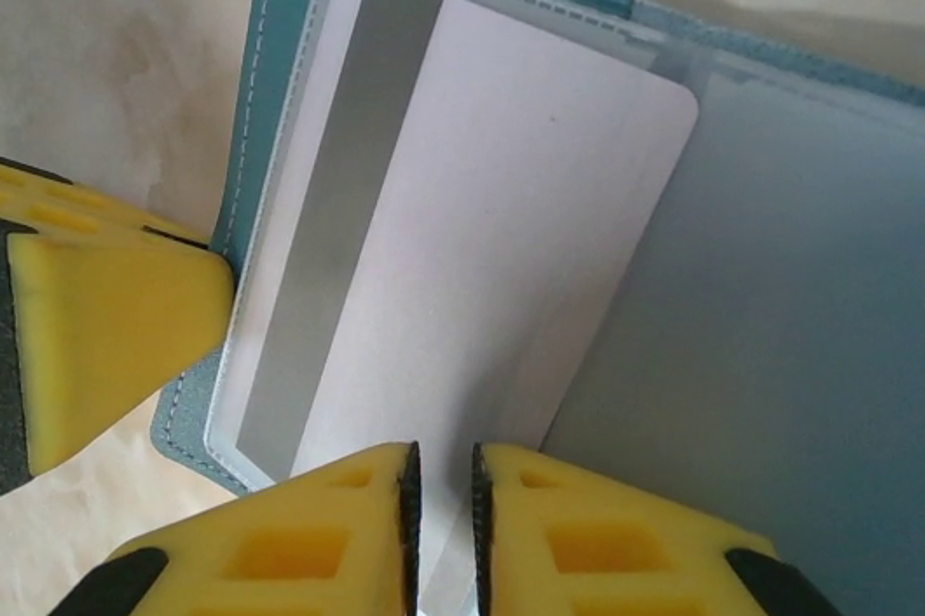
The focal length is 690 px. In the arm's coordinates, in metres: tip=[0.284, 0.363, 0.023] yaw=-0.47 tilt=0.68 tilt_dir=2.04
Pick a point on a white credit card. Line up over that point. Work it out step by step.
White credit card: at (479, 212)
Going straight down, the gripper lands at: (462, 466)
Gap right in the image: about 0.004 m
Gap up in the image: about 0.036 m
Image right, in the arm's axes = (cos(yaw), sin(yaw)) = (cos(-0.47), sin(-0.47)) = (0.892, -0.453)
Image up, in the arm's axes = (-sin(yaw), cos(yaw)) = (0.453, 0.892)
Move = gap right * image right + gap up * image up = 0.004 * (0.892, -0.453) + 0.036 * (0.453, 0.892) = (0.020, 0.030) m
Target = tip + move = (0.284, 0.363) + (0.020, 0.030) = (0.304, 0.393) m
Length of the move = sqrt(0.020^2 + 0.030^2) = 0.036 m
Lined up to begin with (within 0.02 m)? 0.036 >= 0.02, so no
